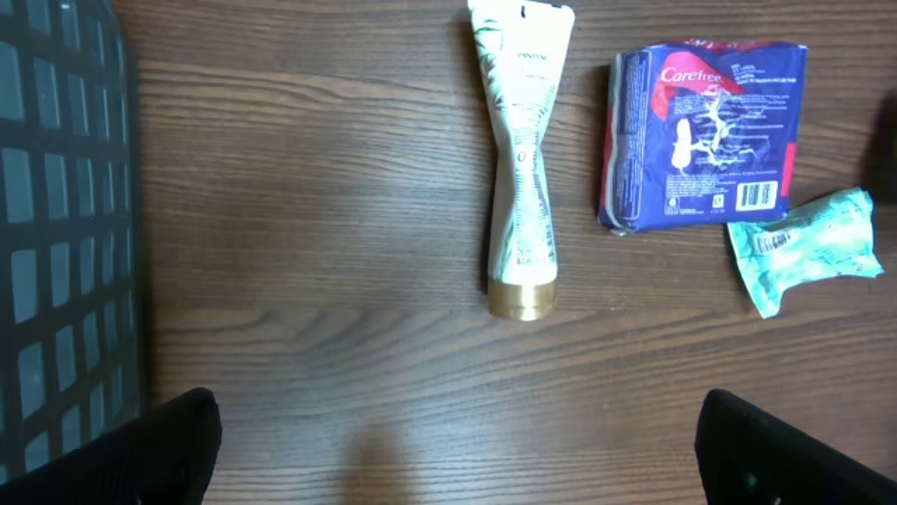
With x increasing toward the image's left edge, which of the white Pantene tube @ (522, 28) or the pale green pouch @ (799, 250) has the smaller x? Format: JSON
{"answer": "the pale green pouch"}
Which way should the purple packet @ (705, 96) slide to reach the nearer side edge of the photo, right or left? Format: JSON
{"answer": "right"}
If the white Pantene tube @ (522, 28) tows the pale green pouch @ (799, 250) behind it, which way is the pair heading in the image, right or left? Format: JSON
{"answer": "left"}
